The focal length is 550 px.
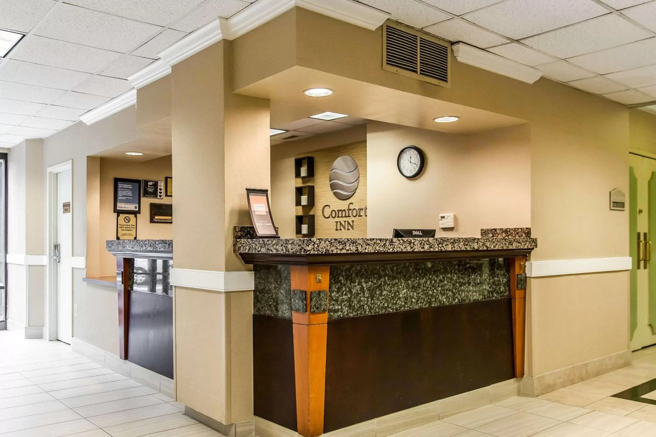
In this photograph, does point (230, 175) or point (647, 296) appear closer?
point (230, 175)

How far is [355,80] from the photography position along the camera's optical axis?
327 cm

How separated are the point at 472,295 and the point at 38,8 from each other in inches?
134

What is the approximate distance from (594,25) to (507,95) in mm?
875

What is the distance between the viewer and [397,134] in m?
5.50

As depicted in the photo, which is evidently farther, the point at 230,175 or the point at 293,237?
the point at 293,237

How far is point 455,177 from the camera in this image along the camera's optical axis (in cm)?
493

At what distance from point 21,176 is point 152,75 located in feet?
13.3

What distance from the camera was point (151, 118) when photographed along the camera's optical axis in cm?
456

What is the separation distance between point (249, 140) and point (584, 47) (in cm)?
245

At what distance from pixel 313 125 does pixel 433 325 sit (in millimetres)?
3208

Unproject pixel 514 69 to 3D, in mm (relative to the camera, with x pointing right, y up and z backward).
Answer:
(1444, 1160, -4246)

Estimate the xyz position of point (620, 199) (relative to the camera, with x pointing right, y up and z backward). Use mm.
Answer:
(2864, 184, -5363)

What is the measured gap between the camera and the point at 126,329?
16.5 feet

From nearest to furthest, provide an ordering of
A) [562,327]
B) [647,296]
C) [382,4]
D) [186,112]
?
[382,4] → [186,112] → [562,327] → [647,296]

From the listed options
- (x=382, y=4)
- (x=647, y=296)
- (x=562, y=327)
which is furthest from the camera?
(x=647, y=296)

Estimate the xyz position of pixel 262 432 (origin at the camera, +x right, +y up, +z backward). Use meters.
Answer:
(-0.41, -1.33, -3.42)

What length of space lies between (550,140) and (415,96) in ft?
5.38

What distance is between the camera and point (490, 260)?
4.21 metres

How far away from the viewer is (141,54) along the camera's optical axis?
4.01 metres

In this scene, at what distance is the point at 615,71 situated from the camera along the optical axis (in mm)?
4445

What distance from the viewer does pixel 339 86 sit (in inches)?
133
